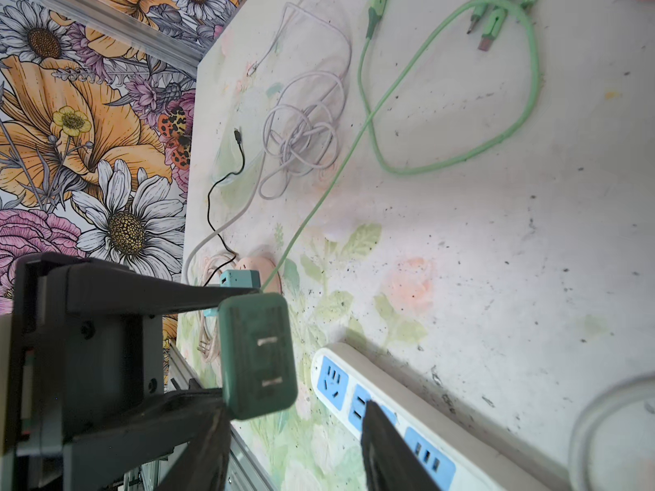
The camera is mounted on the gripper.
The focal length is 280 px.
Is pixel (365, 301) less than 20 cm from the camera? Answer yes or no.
no

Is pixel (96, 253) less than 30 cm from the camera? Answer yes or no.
no

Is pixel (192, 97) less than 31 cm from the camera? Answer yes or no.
no

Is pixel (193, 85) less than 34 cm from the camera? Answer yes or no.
no

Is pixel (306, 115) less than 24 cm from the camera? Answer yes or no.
no

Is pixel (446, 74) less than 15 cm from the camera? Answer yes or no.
no

